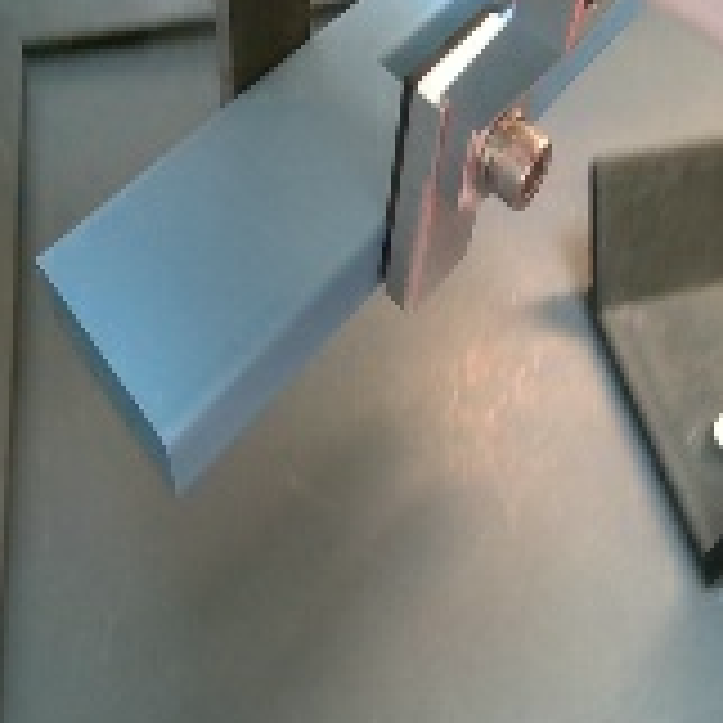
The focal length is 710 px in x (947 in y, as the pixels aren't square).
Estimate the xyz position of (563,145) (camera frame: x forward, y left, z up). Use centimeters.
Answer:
(30.8, -8.6, 7.0)

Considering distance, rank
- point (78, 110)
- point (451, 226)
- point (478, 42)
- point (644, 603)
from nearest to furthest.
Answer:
point (478, 42), point (451, 226), point (644, 603), point (78, 110)

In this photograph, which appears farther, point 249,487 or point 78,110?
point 78,110

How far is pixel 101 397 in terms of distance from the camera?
0.230 m

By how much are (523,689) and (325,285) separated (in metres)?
0.122

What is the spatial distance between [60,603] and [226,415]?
0.109 m

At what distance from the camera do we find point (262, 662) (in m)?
0.201

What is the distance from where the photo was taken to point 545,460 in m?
0.240

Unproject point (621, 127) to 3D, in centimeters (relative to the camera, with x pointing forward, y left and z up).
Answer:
(31.7, -11.4, 7.7)

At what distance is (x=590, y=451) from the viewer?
24.4cm

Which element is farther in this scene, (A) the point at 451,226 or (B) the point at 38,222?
(B) the point at 38,222

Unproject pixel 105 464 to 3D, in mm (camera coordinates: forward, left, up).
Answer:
(220, 82, -25)

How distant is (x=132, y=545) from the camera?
0.689 feet

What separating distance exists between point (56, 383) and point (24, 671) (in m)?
0.072

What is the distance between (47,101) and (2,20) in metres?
0.033

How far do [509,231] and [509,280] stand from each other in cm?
1.9

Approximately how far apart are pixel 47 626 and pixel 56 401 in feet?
0.189

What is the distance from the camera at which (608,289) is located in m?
0.260

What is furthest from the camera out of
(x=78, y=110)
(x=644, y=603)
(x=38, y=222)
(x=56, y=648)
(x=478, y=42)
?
(x=78, y=110)

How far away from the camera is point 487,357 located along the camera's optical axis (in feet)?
0.839

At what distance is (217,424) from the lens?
123 mm

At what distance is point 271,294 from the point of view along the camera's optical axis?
0.423 feet

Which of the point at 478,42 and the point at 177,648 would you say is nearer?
the point at 478,42
